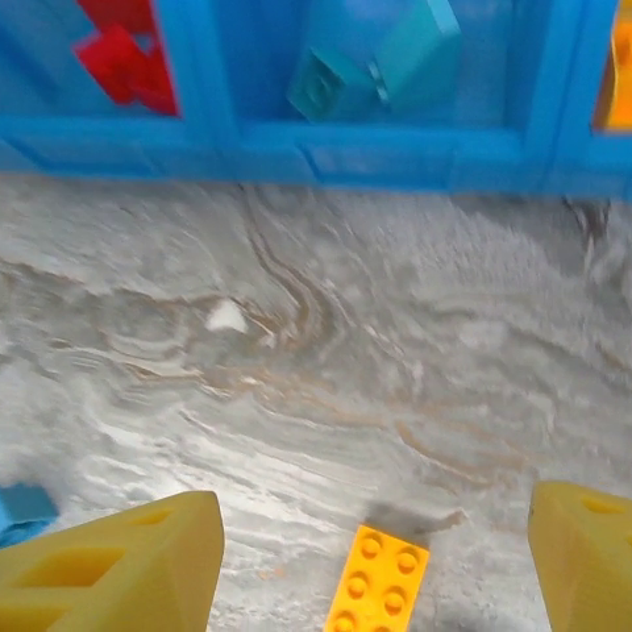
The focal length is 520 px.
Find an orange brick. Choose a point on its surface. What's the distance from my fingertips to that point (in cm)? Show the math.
Where the fingertips would meet: pixel (375, 511), depth ≈ 9.3 cm
Orange brick: pixel (378, 582), depth ≈ 21.2 cm
Ahead = object depth - fingertip depth = 21.2 - 9.3 = 11.9 cm
Right of the fingertips ≈ 0.3 cm
Down from the fingertips ≈ 7.5 cm
Straight-line distance = √(ahead² + right² + down²) = √(11.9² + 0.3² + 7.5²) = 14.1 cm
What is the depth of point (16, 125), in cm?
25.2
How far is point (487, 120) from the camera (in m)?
0.29
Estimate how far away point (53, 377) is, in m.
0.27
